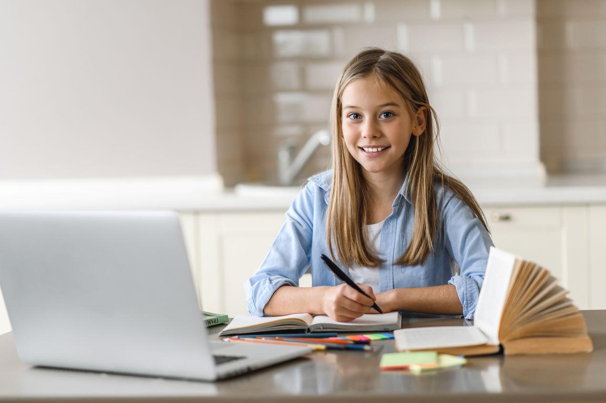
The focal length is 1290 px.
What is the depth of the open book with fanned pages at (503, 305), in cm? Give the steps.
Opposite edges: (393, 334), (587, 330)
Real size across the line of sight ~ 26.1 cm
Size in pixels = sqrt((587 - 393)**2 + (334 - 330)**2) = 194 px
Distance from the camera = focal length * real size / size in pixels = 1290 * 26.1 / 194 = 173.6 cm
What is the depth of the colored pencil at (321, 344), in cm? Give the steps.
Opposite edges: (256, 338), (372, 349)
Real size across the line of sight ~ 16.0 cm
Size in pixels = sqrt((372 - 256)**2 + (349 - 338)**2) = 117 px
Distance from the camera = focal length * real size / size in pixels = 1290 * 16.0 / 117 = 176.4 cm
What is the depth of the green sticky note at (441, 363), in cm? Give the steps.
Opposite edges: (408, 369), (466, 358)
Real size across the line of sight ~ 7.6 cm
Size in pixels = sqrt((466 - 408)**2 + (369 - 358)**2) = 59 px
Distance from the camera = focal length * real size / size in pixels = 1290 * 7.6 / 59 = 166.2 cm
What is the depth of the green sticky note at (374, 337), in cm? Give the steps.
Opposite edges: (364, 336), (385, 335)
Real size across the line of sight ~ 3.0 cm
Size in pixels = sqrt((385 - 364)**2 + (336 - 335)**2) = 21 px
Distance from the camera = focal length * real size / size in pixels = 1290 * 3.0 / 21 = 184.3 cm
